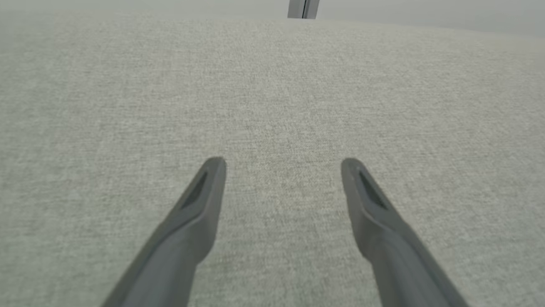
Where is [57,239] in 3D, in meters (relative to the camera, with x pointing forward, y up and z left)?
(0.116, -0.031, 0.078)

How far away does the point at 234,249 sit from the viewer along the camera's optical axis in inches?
4.62

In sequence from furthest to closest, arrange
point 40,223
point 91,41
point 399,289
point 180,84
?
point 91,41 > point 180,84 > point 40,223 > point 399,289

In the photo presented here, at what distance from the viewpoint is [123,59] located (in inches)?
8.24

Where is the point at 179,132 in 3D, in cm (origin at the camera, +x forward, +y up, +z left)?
(15.9, 1.1, 4.7)

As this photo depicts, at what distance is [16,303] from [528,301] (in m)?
0.182

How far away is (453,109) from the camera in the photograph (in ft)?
0.632

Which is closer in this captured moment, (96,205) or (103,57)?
(96,205)

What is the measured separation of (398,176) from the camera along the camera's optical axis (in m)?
0.148

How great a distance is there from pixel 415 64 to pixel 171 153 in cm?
19.5

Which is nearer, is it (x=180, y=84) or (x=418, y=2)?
(x=180, y=84)

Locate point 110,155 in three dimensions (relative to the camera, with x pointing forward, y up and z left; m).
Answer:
(0.145, -0.001, 0.074)

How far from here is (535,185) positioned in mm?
151

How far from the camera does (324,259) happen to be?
0.117 m

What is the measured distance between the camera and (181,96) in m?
0.181

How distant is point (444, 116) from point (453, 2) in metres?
0.596

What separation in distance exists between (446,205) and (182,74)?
0.557 ft

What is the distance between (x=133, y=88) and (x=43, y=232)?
0.096 m

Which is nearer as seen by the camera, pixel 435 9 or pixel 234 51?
pixel 234 51

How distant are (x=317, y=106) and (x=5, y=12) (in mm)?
285

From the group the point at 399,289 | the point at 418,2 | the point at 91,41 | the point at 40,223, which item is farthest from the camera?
the point at 418,2

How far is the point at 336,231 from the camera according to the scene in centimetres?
12.5

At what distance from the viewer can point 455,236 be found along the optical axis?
0.416 feet
